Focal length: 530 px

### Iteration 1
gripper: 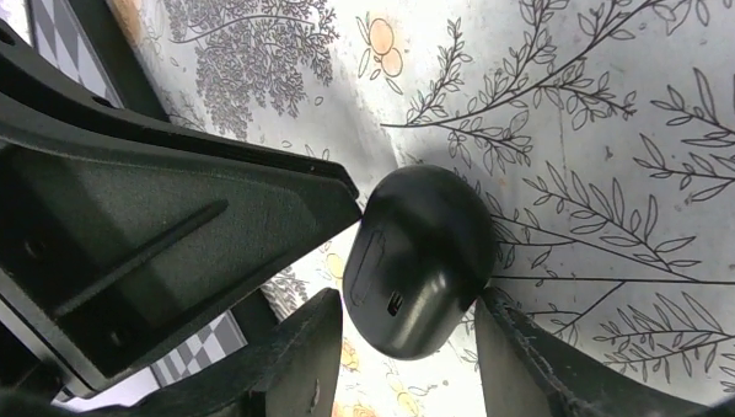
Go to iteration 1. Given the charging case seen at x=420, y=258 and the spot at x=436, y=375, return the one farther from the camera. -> the spot at x=436, y=375
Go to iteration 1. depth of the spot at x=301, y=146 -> 20.2 cm

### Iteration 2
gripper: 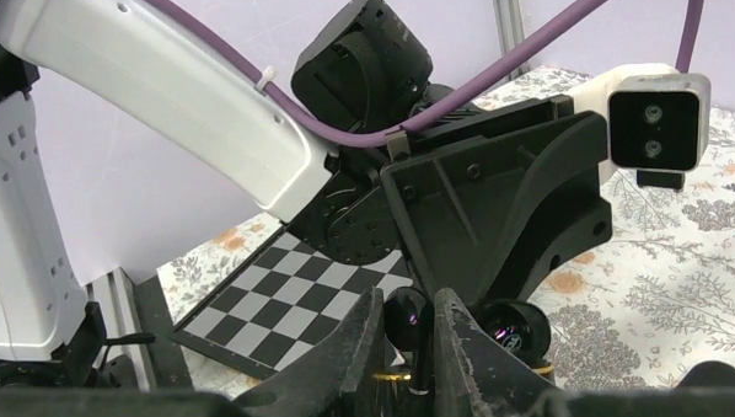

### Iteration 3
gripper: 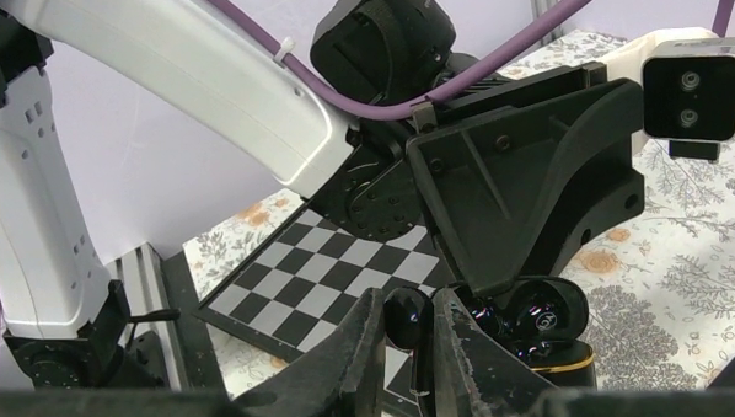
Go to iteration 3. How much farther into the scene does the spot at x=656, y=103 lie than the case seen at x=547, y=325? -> 8.3 cm
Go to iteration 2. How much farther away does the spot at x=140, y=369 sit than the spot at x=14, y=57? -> 24.8 cm

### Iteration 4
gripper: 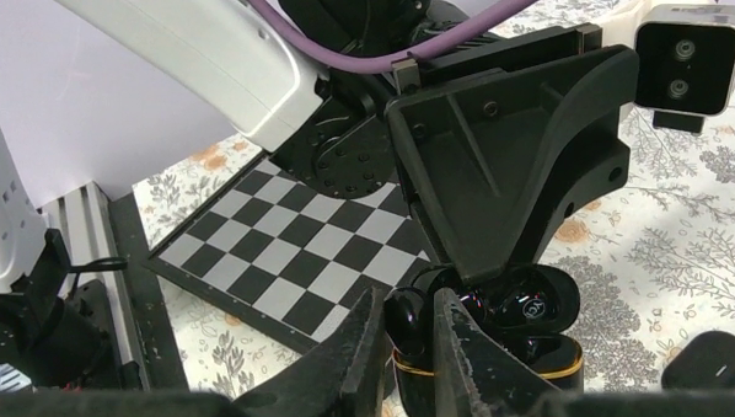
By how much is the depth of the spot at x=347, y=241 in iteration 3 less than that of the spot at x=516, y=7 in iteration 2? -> 30.4 cm
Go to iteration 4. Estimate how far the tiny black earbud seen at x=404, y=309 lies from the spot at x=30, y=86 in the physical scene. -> 66.4 cm
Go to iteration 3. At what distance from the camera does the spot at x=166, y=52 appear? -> 28.0 cm
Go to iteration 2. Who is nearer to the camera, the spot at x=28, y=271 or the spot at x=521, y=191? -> the spot at x=521, y=191
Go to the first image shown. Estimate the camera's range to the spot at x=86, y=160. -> 12.7 cm
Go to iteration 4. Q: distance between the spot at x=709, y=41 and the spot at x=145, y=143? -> 68.6 cm
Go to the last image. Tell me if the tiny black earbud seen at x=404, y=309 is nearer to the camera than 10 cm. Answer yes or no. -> no
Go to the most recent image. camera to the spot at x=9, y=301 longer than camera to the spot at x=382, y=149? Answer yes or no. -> yes
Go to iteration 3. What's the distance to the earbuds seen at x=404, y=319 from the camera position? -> 13.2 cm
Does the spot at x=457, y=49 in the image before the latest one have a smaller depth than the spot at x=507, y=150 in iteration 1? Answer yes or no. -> no
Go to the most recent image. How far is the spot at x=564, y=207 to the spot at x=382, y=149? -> 12.0 cm
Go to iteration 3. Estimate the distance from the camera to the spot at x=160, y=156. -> 74.1 cm
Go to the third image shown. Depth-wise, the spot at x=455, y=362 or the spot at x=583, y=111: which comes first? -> the spot at x=455, y=362
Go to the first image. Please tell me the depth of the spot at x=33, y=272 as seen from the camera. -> 13.0 cm
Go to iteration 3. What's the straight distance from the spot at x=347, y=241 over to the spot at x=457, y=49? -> 43.2 cm
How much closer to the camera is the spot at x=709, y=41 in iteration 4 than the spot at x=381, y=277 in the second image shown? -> 33.9 cm
